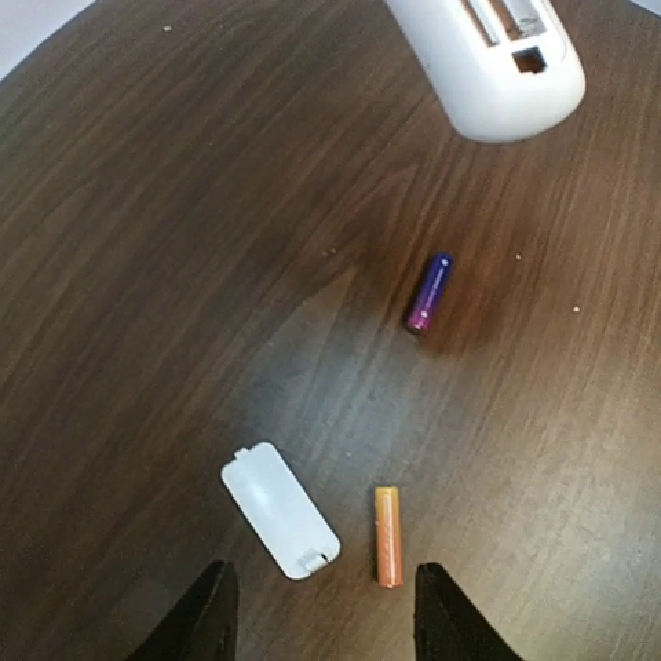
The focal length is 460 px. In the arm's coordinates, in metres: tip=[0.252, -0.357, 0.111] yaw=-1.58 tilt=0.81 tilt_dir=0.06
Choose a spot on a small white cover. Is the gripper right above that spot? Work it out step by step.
Small white cover: at (278, 511)
Spot straight below the gripper: (340, 554)
Error right in the picture ≈ -0.027 m
Error up in the picture ≈ 0.019 m
Picture right, in the arm's axes = (cos(yaw), sin(yaw)) = (cos(-1.58), sin(-1.58)) = (-0.009, -1.000)
Picture up, in the arm's axes = (-sin(yaw), cos(yaw)) = (1.000, -0.009)
Move = error right × picture right + error up × picture up = -0.027 × (-0.009, -1.000) + 0.019 × (1.000, -0.009) = (0.019, 0.027) m
Target = tip + move = (0.252, -0.357) + (0.019, 0.027) = (0.271, -0.330) m
Length of the move = √(0.019² + 0.027²) = 0.033 m
Lined up (within 0.02 m)? 0.033 ≥ 0.02, so no
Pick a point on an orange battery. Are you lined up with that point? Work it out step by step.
Orange battery: at (387, 534)
Spot straight below the gripper: (340, 554)
Error right in the picture ≈ 0.020 m
Error up in the picture ≈ 0.009 m
Picture right, in the arm's axes = (cos(yaw), sin(yaw)) = (cos(-1.58), sin(-1.58)) = (-0.009, -1.000)
Picture up, in the arm's axes = (-sin(yaw), cos(yaw)) = (1.000, -0.009)
Move = error right × picture right + error up × picture up = 0.020 × (-0.009, -1.000) + 0.009 × (1.000, -0.009) = (0.009, -0.020) m
Target = tip + move = (0.252, -0.357) + (0.009, -0.020) = (0.261, -0.377) m
Length of the move = √(0.009² + (-0.020)²) = 0.022 m
Lined up (within 0.02 m)? 0.022 ≥ 0.02, so no
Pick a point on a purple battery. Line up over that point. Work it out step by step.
Purple battery: at (428, 292)
Spot straight below the gripper: (340, 554)
Error right in the picture ≈ 0.043 m
Error up in the picture ≈ 0.120 m
Picture right, in the arm's axes = (cos(yaw), sin(yaw)) = (cos(-1.58), sin(-1.58)) = (-0.009, -1.000)
Picture up, in the arm's axes = (-sin(yaw), cos(yaw)) = (1.000, -0.009)
Move = error right × picture right + error up × picture up = 0.043 × (-0.009, -1.000) + 0.120 × (1.000, -0.009) = (0.120, -0.044) m
Target = tip + move = (0.252, -0.357) + (0.120, -0.044) = (0.372, -0.401) m
Length of the move = √(0.120² + (-0.044)²) = 0.128 m
Lined up before the move (within 0.02 m)? 0.128 ≥ 0.02, so no
